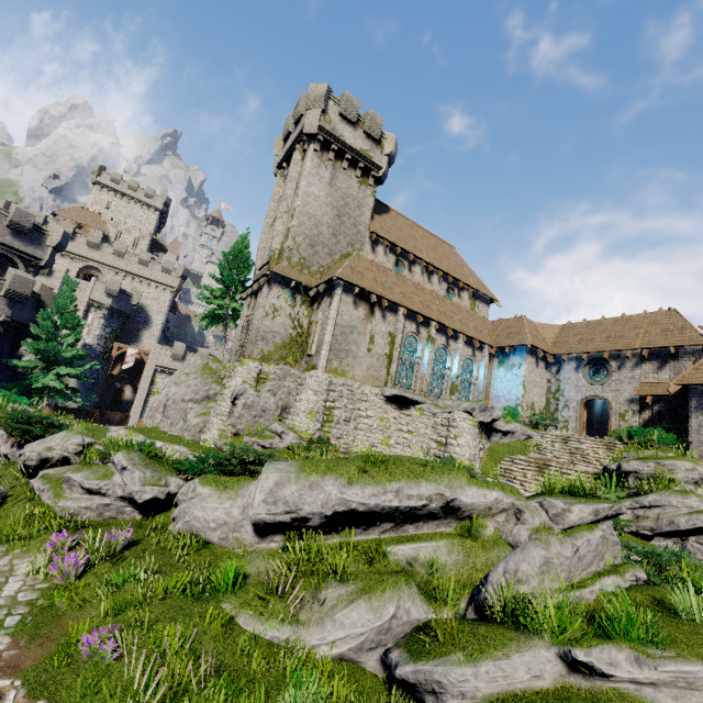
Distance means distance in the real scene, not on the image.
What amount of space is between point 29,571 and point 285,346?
1573cm

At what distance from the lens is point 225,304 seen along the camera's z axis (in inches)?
1297

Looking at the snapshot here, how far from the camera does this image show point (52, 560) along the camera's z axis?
8.22m

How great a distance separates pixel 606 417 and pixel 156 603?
32019 millimetres

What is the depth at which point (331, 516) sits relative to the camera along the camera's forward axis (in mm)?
8938

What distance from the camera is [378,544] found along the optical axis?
8.88m

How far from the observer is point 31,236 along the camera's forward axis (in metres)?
29.5

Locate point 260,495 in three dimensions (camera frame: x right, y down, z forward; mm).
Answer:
(-2379, 3792, 9227)

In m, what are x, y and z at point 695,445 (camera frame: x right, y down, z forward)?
(16.96, 4.63, 17.31)

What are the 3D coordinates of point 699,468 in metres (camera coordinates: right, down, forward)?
(13.90, 4.68, 14.05)

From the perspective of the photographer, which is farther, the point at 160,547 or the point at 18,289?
the point at 18,289

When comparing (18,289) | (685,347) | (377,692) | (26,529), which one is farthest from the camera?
(18,289)

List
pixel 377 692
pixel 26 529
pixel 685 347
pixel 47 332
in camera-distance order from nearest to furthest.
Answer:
1. pixel 377 692
2. pixel 26 529
3. pixel 685 347
4. pixel 47 332

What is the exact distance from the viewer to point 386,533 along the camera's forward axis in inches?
366

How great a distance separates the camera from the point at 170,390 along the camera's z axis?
26172 millimetres

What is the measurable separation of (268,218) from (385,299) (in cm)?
1200

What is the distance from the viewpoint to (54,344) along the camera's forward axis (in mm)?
23297

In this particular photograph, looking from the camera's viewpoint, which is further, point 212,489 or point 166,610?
point 212,489

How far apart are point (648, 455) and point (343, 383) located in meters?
14.4

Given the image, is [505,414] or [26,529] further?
[505,414]

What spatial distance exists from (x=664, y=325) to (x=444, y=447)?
55.9 ft

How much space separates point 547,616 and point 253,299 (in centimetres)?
2361

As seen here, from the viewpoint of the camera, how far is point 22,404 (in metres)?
18.5
